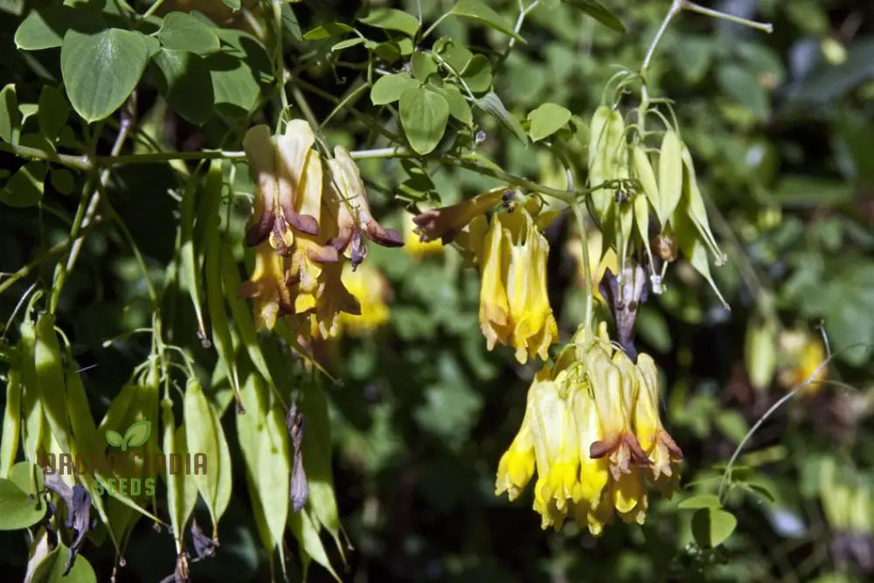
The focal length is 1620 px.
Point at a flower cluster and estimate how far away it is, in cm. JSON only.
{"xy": [306, 230], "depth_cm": 25.4}
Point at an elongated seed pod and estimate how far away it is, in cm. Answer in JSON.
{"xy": [669, 176], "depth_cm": 28.1}
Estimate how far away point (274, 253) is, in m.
0.261
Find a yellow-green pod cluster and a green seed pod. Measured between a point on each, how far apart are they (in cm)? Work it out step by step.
Yellow-green pod cluster: pixel (648, 191), depth ≈ 28.0 cm
Green seed pod: pixel (31, 395), depth ≈ 26.7 cm
Difference across the image ≈ 10.9 cm
Depth difference = 28.0 - 26.7 = 1.3 cm
Straight-line distance = sqrt(difference across the image^2 + depth difference^2) = sqrt(10.9^2 + 1.3^2) = 11.0 cm
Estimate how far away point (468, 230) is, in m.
0.289
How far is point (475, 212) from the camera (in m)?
0.282
